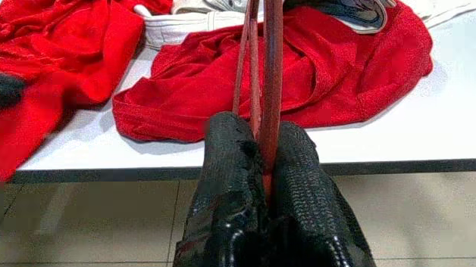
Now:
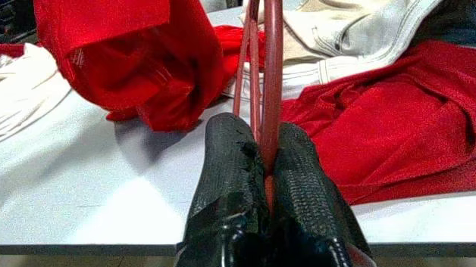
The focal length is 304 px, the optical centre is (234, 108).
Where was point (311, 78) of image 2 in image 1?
[200, 27]
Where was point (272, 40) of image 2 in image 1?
moved
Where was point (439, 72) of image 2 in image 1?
[303, 32]
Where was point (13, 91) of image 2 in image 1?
out of view
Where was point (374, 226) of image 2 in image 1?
hidden
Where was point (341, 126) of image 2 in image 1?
[214, 69]
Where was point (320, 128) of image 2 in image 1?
[198, 69]
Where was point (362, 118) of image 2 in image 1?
[234, 64]
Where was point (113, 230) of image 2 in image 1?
out of view
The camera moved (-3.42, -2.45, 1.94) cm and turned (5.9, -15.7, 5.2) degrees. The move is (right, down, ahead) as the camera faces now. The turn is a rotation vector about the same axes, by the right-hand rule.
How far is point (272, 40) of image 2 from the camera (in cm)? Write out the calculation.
Same point in image 1: it moved, so can't triangulate
Depth by eye ≈ 7.2 cm
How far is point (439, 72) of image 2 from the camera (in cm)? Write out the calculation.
Same point in image 1: (303, 32)
Lens distortion: small
With the camera's turn undone = (303, 32) rotated by (-5.9, 15.7, -5.2) degrees = (389, 48)
Disparity in x = 389 - 439 = -50 px
Pixels from centre = 389 - 234 = 155 px
Depth = (focal length × move right - pixels from centre × move ahead) / disparity = (304 × (-3.42) - 155 × 1.94) / (-50) = (-1039.68 - 300.7) / (-50) = -1340.38 / (-50) = 26.8 cm
